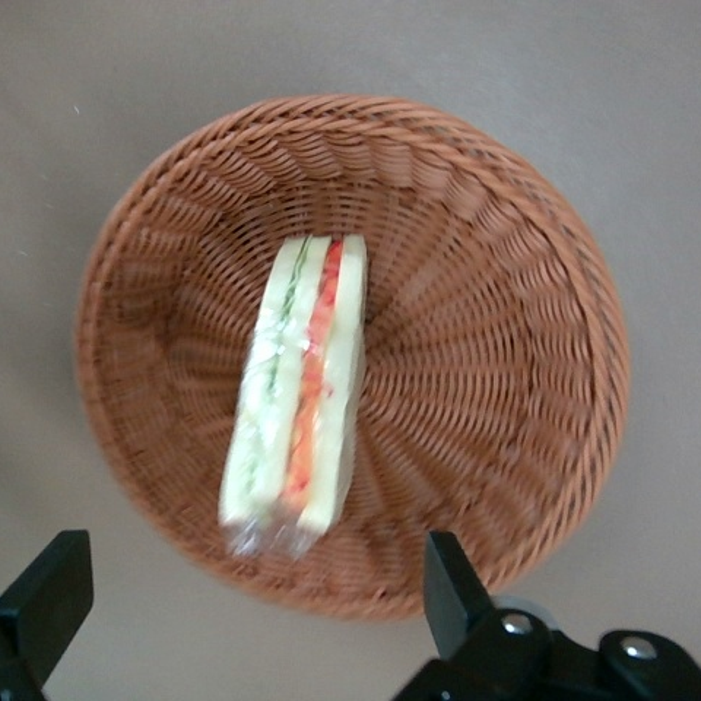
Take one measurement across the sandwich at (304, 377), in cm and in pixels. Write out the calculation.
Actual size ≈ 16.0 cm
Endpoints: (273, 550), (330, 237)
Size in the image = √((330 - 273)² + (550 - 237)²) = 318 px
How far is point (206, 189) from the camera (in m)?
0.29
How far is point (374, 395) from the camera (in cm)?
33.7
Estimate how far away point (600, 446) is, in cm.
27.7
